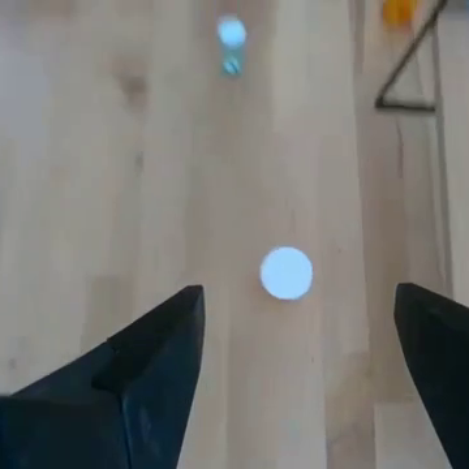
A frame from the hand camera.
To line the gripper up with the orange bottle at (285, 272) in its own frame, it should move 14 millimetres to the right and 108 millimetres down.
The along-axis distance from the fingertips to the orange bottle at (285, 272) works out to 238 millimetres.
